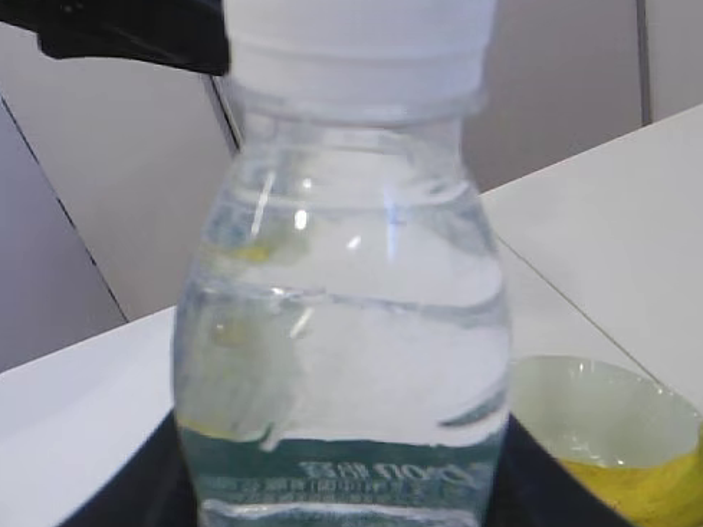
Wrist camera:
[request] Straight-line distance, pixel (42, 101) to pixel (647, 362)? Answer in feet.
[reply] Around 3.6 ft
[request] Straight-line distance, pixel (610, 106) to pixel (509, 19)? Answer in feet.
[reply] Around 1.0 ft
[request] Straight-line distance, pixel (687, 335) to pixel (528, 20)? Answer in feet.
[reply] Around 2.9 ft
